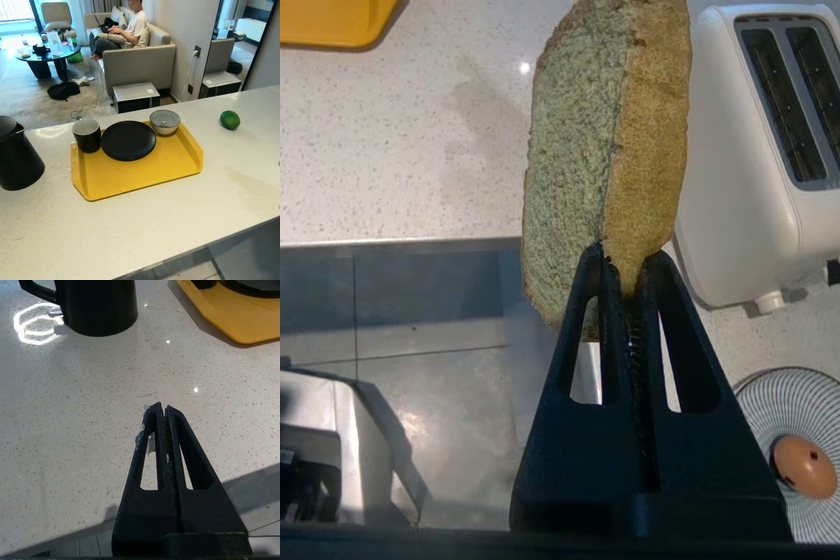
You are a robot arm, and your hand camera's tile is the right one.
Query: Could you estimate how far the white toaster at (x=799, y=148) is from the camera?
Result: 36.2 cm
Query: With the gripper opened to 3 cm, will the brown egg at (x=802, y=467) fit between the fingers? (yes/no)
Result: no
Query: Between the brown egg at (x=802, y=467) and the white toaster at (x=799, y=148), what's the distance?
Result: 26.6 cm
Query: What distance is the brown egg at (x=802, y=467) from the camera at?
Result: 42.7 cm
